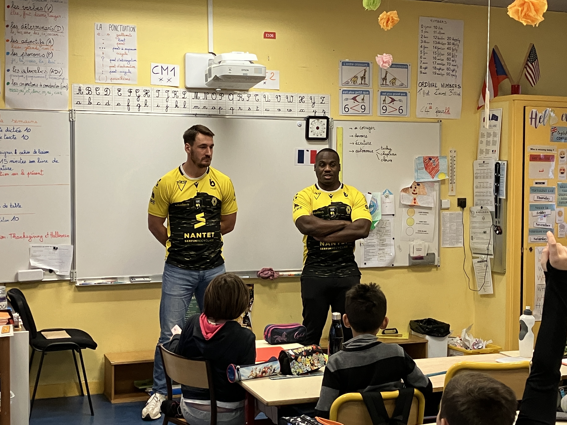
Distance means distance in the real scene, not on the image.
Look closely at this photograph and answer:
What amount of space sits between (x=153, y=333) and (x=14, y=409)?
165 centimetres

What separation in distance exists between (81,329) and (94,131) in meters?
1.42

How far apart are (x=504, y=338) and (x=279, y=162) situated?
2.39m

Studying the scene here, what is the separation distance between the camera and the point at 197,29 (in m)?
5.26

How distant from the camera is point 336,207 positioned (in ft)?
15.5

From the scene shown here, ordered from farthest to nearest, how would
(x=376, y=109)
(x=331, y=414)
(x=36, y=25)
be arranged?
1. (x=376, y=109)
2. (x=36, y=25)
3. (x=331, y=414)

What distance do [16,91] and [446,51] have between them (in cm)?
346

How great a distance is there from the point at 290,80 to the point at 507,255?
2293mm

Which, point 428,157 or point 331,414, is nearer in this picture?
point 331,414

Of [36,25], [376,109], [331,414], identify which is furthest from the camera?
[376,109]

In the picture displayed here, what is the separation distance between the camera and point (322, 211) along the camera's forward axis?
473 centimetres

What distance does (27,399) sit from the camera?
144 inches

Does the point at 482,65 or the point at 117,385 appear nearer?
the point at 117,385

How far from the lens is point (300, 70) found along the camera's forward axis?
219 inches

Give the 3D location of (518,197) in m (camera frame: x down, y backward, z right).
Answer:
(-0.12, -5.78, 1.94)

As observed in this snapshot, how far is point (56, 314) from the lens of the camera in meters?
4.95

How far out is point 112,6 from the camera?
5029 millimetres

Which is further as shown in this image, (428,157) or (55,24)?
(428,157)

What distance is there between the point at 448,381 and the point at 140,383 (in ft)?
9.85

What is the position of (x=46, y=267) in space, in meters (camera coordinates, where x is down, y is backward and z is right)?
(0.39, -4.89, -1.65)

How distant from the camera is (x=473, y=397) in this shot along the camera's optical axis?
156 centimetres

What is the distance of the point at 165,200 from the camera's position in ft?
14.9

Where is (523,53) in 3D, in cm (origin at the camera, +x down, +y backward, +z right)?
(-141, -620, 212)
